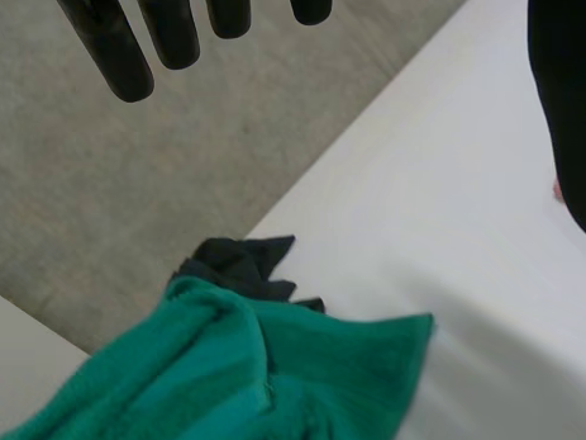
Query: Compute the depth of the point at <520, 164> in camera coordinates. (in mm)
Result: 337 millimetres
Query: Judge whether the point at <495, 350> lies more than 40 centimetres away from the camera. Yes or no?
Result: no
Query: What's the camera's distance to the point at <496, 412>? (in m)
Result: 0.226 metres
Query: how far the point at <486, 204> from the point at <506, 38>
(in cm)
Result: 26.0 centimetres
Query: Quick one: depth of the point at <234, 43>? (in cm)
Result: 64.1 centimetres
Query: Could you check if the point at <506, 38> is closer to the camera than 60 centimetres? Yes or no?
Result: yes
